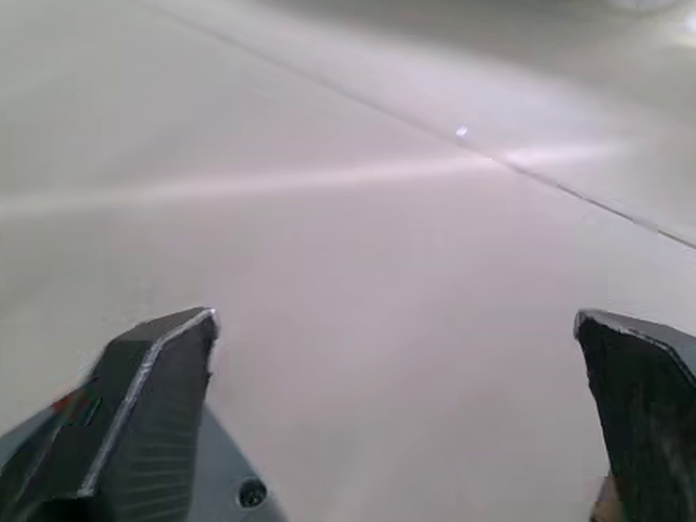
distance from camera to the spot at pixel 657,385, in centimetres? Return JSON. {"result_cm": 7.5}
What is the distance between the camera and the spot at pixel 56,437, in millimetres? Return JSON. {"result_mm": 63}
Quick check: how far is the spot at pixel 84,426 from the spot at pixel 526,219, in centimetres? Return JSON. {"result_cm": 24.1}
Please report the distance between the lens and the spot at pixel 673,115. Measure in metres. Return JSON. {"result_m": 0.308}
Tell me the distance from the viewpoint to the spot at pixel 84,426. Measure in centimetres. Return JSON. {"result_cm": 6.4}
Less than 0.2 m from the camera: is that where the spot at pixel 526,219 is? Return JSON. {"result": false}
